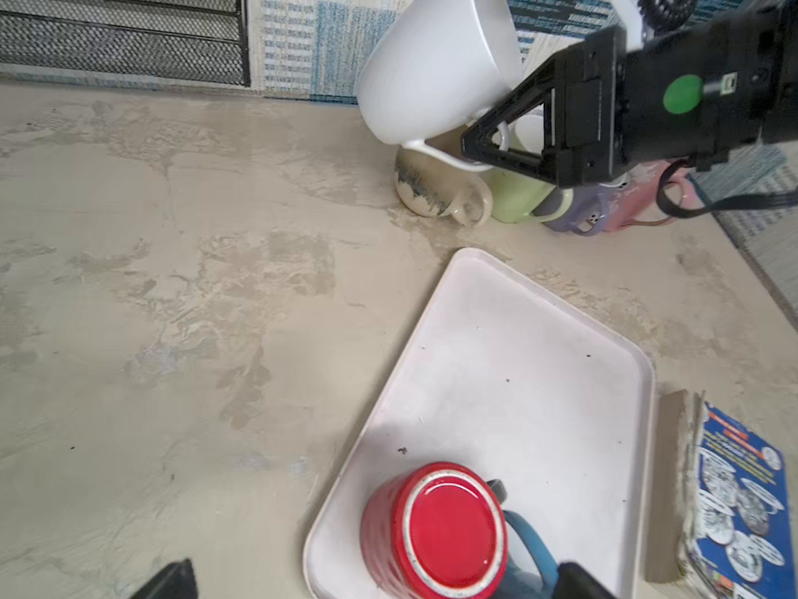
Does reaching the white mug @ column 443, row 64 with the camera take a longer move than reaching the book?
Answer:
no
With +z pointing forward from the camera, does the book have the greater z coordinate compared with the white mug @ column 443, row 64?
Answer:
yes
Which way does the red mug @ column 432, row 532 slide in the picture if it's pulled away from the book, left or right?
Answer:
left
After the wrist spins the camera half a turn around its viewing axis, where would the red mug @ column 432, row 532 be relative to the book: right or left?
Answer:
right
